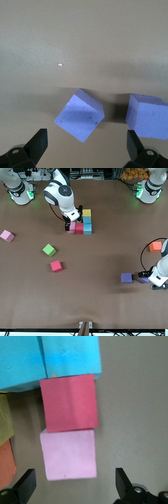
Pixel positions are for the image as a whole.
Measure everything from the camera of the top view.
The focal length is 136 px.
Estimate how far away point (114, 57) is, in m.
0.263
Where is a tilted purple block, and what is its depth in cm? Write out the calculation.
Position in the image: (80, 115)
Endpoints: (65, 104), (96, 126)
Span in the image = sqrt((96 - 65)^2 + (126 - 104)^2) = 38 px
Real span ≈ 6.1 cm
Distance from the camera = focal length * real span / span in the image = 136 * 6.1 / 38 = 21.8 cm
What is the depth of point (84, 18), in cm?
25.2
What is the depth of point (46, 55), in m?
0.263
